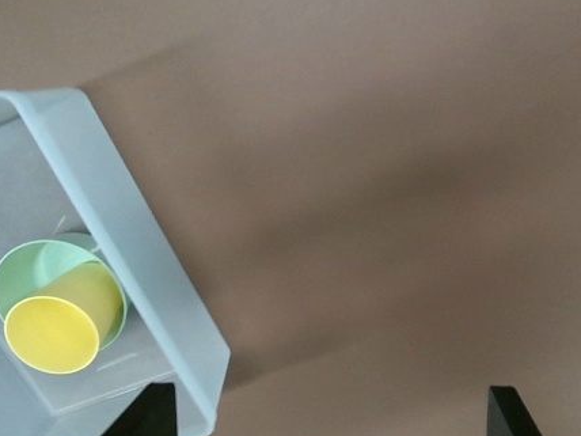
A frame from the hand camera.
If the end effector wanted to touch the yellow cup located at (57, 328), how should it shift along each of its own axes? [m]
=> left 0.253; down 0.075; forward 0.272
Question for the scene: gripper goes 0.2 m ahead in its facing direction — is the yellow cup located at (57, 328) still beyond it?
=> yep
